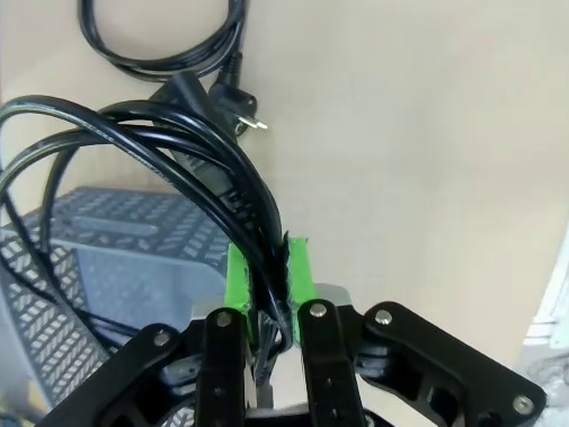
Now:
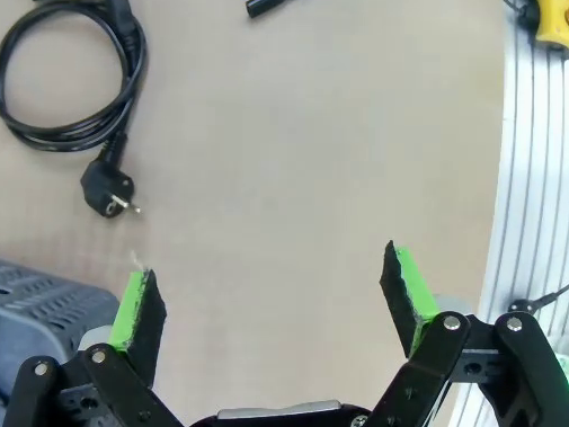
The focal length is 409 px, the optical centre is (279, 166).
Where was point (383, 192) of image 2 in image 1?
[494, 92]
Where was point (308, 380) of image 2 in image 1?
[424, 265]
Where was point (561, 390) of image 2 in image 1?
on the gripper
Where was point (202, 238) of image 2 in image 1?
[327, 144]
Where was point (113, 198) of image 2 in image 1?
[240, 120]
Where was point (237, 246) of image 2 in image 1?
[360, 149]
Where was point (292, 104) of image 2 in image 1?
[404, 9]
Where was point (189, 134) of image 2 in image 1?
[305, 46]
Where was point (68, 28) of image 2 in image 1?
out of view
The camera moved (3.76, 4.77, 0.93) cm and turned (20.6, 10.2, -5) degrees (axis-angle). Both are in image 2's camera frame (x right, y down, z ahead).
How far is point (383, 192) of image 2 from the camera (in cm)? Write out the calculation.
In image 1: (494, 92)
Lens distortion: too large to triangulate
Estimated depth ≈ 32.7 cm
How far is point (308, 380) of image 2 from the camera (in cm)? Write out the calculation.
In image 1: (424, 265)
Lens distortion: too large to triangulate
Estimated depth ≈ 31.6 cm
